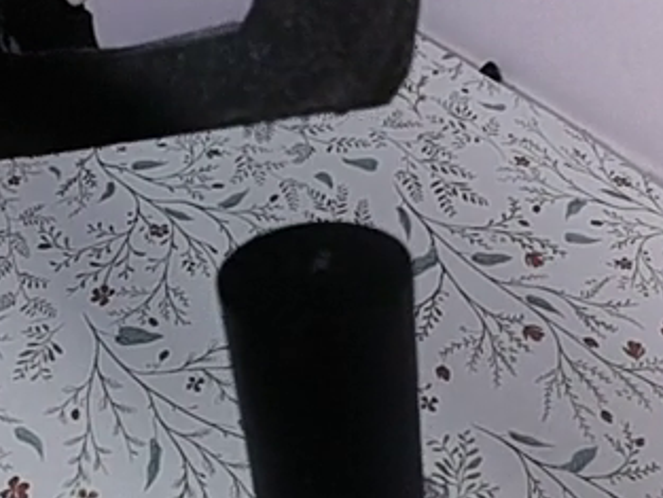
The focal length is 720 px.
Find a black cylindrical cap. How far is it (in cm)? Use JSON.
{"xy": [316, 295], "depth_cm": 4.8}
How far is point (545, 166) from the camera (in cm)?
62.4
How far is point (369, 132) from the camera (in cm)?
65.0
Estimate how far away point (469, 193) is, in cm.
59.1
